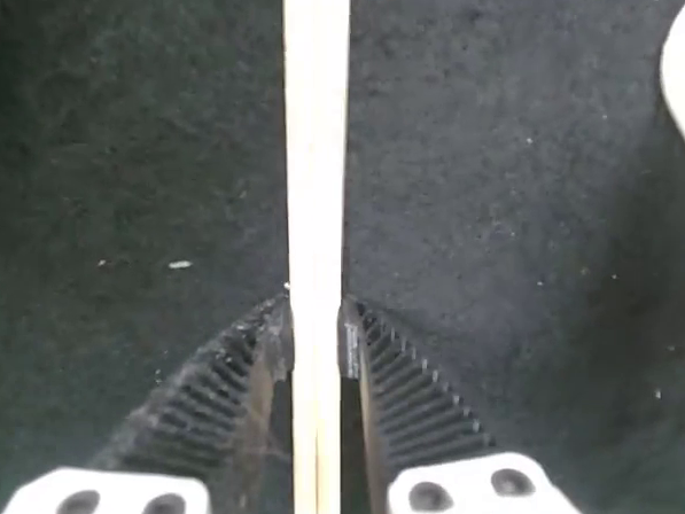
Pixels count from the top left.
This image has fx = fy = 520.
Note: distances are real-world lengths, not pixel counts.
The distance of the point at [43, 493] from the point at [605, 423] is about 127mm.
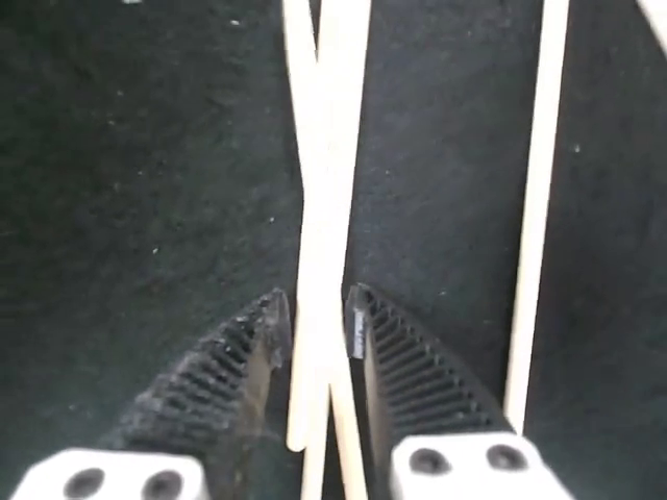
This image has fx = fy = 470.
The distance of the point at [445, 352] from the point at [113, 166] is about 89mm.
